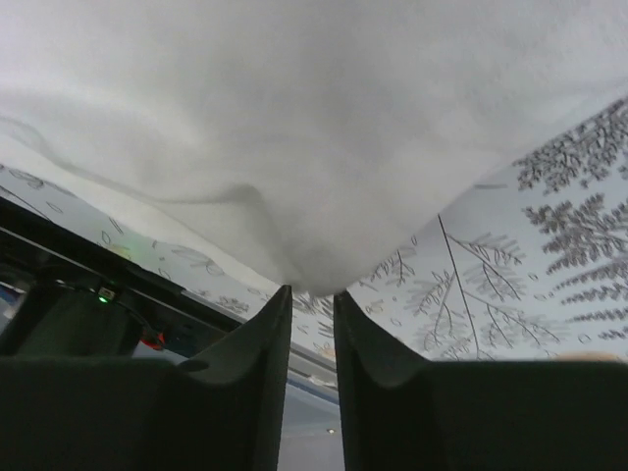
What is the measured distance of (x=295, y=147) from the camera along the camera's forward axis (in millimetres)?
120

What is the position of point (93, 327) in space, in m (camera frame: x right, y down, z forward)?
(-0.109, 0.043, 0.189)

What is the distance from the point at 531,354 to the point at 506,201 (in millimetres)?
124

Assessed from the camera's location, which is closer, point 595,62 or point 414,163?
point 595,62

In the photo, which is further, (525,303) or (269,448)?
(525,303)

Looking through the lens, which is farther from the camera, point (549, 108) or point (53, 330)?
point (53, 330)

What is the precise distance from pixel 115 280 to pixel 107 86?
0.119m

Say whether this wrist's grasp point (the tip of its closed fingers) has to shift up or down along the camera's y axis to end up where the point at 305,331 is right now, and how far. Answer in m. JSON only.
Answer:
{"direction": "down", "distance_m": 0.035}

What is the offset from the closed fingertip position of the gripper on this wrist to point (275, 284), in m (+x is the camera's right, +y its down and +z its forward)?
(-0.017, 0.002, 0.032)

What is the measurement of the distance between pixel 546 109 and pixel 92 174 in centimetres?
14.9

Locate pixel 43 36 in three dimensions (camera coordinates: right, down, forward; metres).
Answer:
(-0.073, -0.055, 0.102)

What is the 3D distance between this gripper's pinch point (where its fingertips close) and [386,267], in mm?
36

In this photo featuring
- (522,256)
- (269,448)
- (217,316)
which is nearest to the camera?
(269,448)

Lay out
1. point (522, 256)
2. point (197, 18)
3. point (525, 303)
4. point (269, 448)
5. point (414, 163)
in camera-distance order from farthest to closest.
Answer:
point (525, 303), point (522, 256), point (414, 163), point (197, 18), point (269, 448)

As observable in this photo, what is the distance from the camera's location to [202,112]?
0.380ft

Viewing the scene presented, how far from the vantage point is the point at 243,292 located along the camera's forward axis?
0.202 m

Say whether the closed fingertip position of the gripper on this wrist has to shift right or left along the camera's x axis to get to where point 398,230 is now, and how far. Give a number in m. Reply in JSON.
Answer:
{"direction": "right", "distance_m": 0.032}

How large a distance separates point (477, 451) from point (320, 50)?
9.2cm

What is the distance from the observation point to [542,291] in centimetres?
16.1

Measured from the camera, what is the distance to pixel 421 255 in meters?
0.154

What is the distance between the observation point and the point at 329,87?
102 millimetres

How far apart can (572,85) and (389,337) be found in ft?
0.245

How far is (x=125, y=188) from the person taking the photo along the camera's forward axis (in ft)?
0.485

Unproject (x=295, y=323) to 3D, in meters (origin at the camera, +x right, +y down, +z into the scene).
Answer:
(-0.011, 0.048, 0.223)

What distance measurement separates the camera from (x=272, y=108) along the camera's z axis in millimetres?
111

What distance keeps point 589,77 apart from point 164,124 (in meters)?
0.117

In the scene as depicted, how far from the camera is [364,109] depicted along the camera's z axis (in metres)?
0.106
